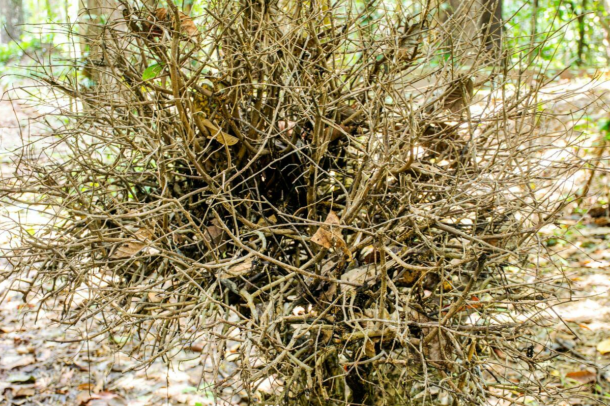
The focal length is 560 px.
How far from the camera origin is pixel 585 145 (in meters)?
6.77

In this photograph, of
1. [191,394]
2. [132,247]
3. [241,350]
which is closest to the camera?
[241,350]

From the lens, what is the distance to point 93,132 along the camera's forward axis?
8.41ft

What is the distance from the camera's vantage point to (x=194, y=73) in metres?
2.39

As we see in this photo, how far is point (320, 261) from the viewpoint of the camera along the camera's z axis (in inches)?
86.8

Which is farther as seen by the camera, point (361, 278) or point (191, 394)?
point (191, 394)

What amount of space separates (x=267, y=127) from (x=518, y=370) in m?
1.42

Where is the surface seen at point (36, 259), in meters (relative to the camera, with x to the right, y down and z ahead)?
(-1.11, 0.24, 2.34)

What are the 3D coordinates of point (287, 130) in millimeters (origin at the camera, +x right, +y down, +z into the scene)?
(-74, -308, 2410)

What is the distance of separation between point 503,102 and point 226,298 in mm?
1362

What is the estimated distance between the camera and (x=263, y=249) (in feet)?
6.82

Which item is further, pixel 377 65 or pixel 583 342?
pixel 583 342

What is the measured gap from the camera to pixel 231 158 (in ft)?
7.66

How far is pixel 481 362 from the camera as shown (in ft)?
6.84

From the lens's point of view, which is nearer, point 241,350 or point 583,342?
point 241,350

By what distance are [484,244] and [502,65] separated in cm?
123

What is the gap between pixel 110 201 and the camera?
8.28 ft

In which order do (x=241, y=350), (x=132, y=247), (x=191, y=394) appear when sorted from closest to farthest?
(x=241, y=350) < (x=132, y=247) < (x=191, y=394)

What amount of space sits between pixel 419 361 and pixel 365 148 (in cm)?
83

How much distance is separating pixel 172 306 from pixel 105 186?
61 cm

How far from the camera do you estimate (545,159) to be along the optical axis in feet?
7.12

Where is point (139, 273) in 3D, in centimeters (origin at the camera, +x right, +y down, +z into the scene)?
(-69, 29, 234)

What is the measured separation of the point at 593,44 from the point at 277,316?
14.0 meters
